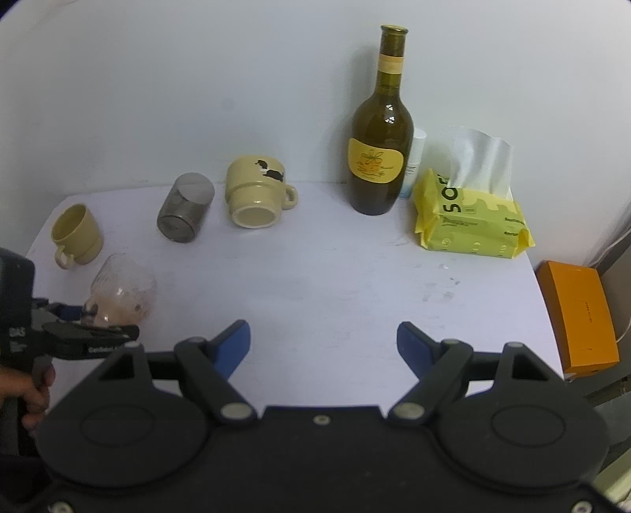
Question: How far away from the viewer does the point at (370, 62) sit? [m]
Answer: about 0.333m

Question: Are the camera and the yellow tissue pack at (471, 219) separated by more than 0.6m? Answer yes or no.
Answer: no

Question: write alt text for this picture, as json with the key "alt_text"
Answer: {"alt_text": "a white table against a pale wall with mugs, glasses, a tall bottle and a pack of tissues on it, seen from behind a black gripper"}

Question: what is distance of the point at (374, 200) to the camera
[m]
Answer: about 0.415m

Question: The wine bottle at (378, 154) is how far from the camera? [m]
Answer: about 0.351m

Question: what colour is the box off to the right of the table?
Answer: the box to the right of the table is orange.

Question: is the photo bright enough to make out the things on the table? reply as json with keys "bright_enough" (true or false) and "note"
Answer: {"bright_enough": true, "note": "the light is soft and fairly even, and the objects are easy to see"}

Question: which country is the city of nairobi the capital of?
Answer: nairobi is the capital of kenya.

